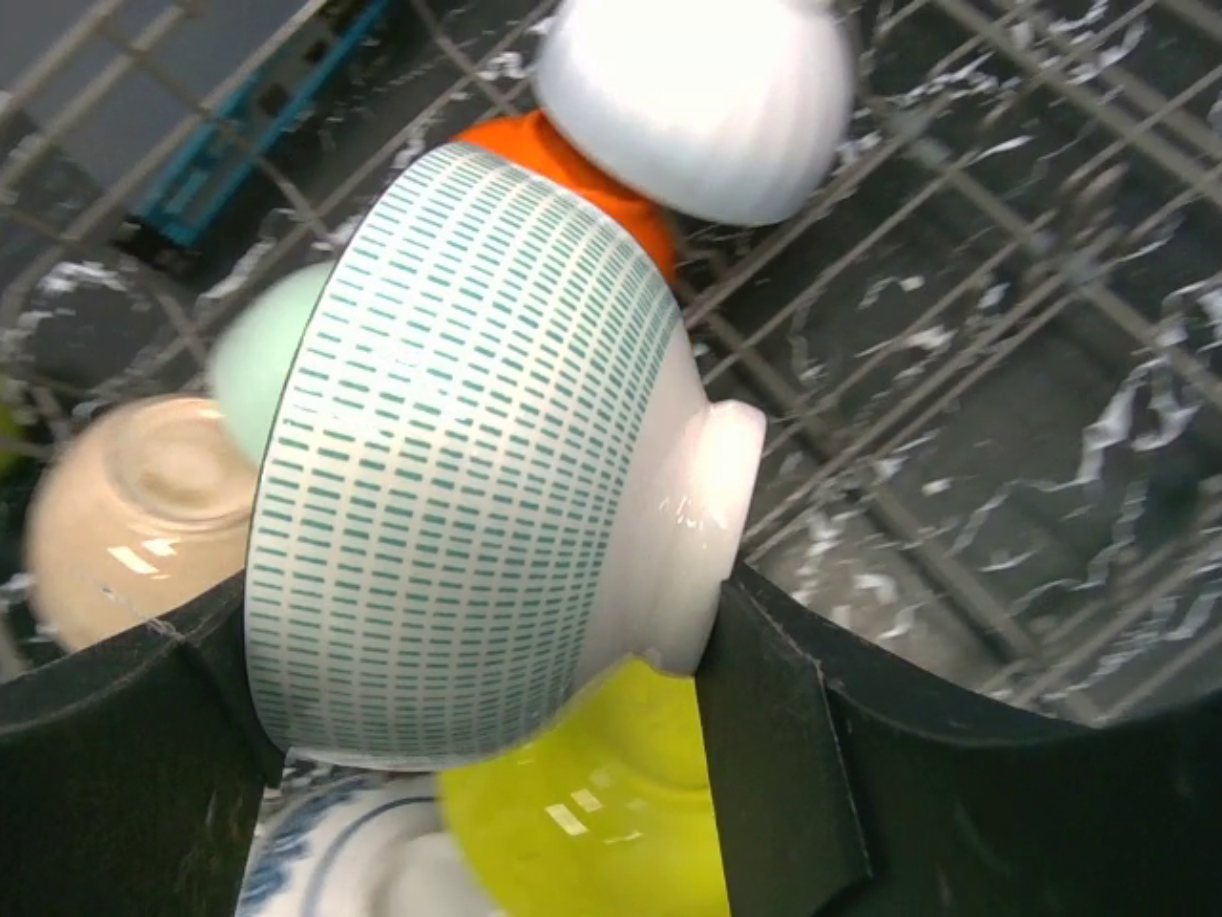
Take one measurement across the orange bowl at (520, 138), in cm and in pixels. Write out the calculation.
True span ≈ 8.1 cm
Edges: (490, 121), (674, 243)
Apparent span = √((674 − 490)² + (243 − 121)²) = 221 px
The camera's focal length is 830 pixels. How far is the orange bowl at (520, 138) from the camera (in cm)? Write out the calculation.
Distance = focal length × true span / apparent span = 830 × 8.1 / 221 = 30.4 cm
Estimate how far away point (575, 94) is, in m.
0.277
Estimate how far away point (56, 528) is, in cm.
28.8
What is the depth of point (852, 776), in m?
0.072
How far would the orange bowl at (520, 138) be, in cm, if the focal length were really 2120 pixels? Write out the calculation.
Distance = focal length × true span / apparent span = 2120 × 8.1 / 221 = 77.7 cm
